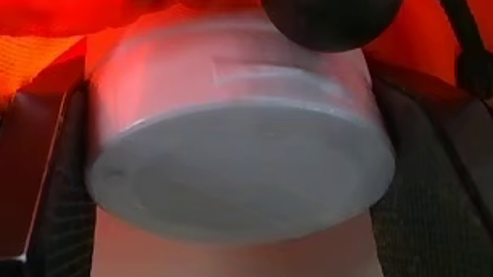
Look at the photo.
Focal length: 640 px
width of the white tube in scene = 3.4 centimeters
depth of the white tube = 7.1 centimeters
